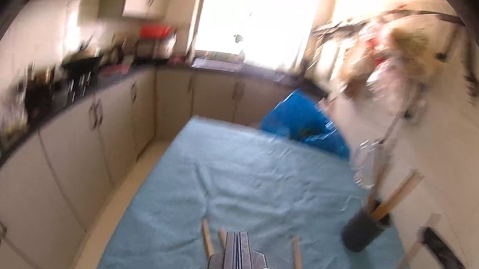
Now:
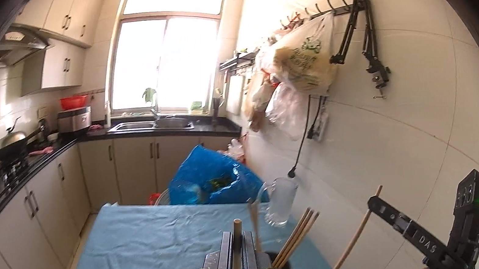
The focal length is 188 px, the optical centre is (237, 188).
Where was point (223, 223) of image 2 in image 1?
[319, 166]
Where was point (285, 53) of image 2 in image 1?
[400, 34]
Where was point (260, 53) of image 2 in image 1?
[367, 27]
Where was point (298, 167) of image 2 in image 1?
[387, 141]
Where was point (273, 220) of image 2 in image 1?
[362, 180]
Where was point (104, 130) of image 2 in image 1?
[185, 64]
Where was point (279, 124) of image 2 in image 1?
[377, 96]
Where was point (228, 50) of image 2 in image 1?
[323, 18]
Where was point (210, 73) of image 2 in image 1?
[303, 34]
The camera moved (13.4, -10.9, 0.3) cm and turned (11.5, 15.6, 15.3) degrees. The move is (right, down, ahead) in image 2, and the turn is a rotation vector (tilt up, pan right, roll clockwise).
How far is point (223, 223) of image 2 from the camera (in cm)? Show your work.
Same point in image 1: (319, 166)
Lens distortion: too large to triangulate
Estimated depth: about 60.4 cm
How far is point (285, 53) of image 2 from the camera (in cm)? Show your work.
Same point in image 1: (400, 34)
Lens distortion: too large to triangulate
Estimated depth: about 48.5 cm
